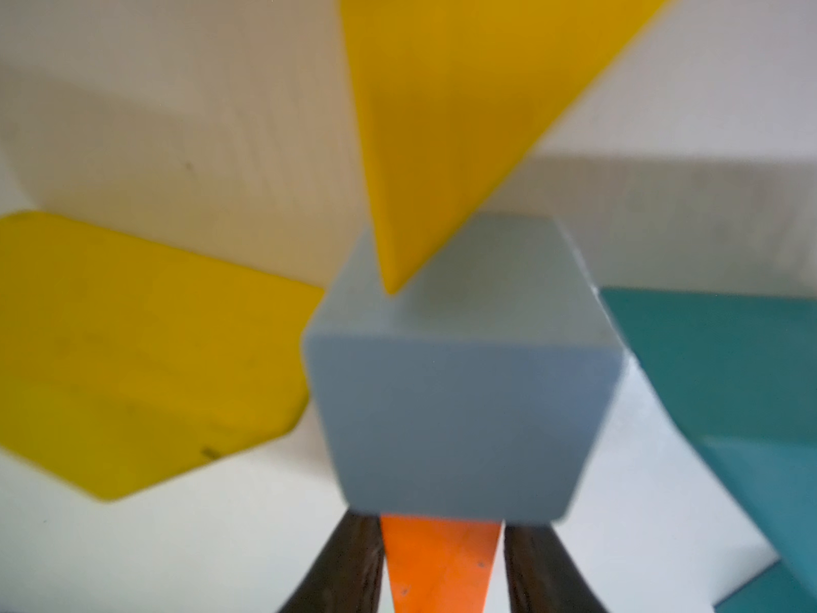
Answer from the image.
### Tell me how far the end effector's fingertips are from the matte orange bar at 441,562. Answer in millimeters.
14 millimeters

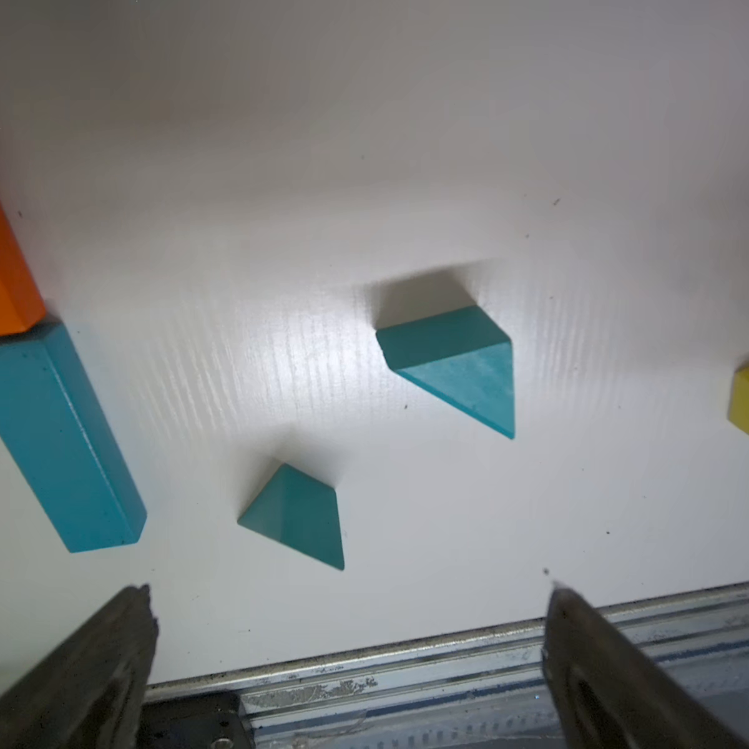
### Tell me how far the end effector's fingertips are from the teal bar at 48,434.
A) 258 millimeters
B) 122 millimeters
B

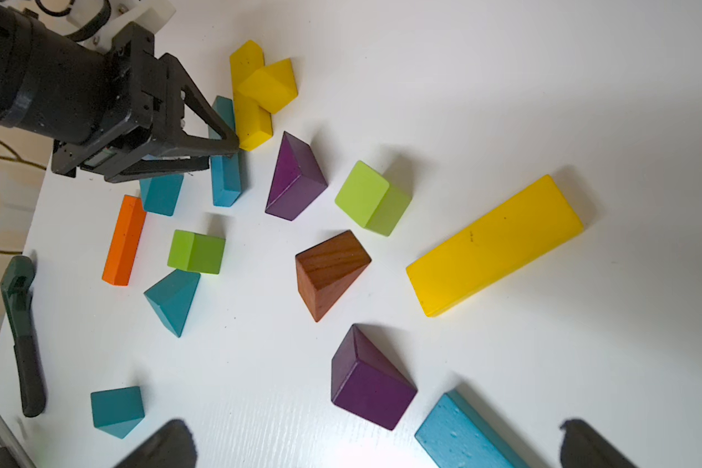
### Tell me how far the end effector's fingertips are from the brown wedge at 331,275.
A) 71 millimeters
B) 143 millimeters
B

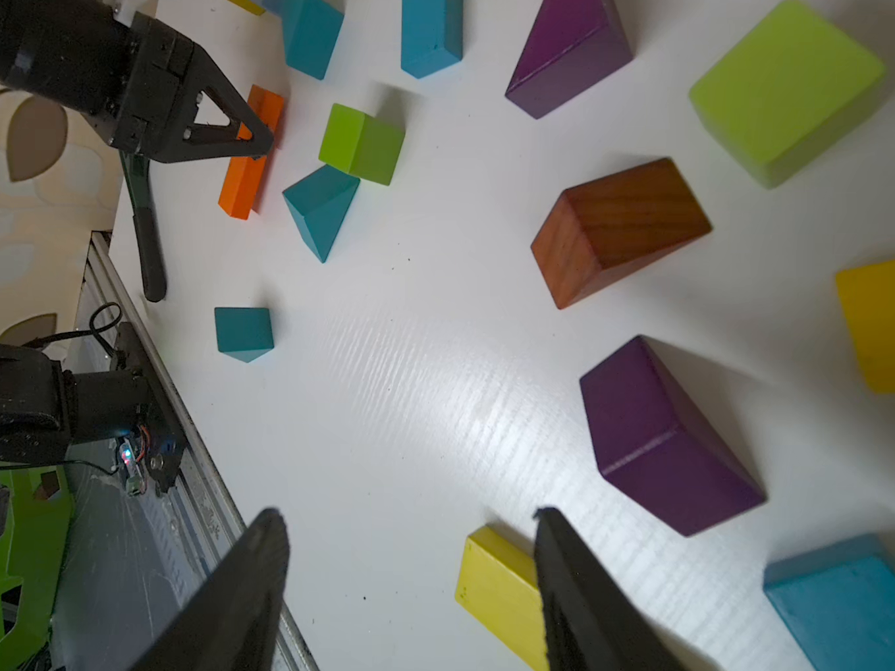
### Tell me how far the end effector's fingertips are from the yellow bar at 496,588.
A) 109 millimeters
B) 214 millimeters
A

